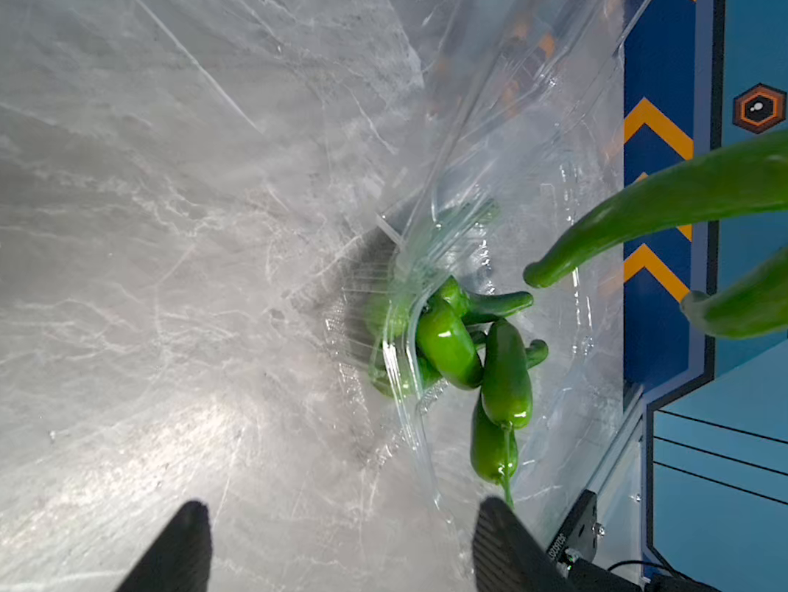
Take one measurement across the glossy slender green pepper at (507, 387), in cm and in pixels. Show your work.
True span ≈ 5.6 cm
Endpoints: (507, 321), (507, 426)
Apparent span = 426 - 321 = 105 px
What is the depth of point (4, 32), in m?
0.127
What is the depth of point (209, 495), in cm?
17.9
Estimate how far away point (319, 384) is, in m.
0.216
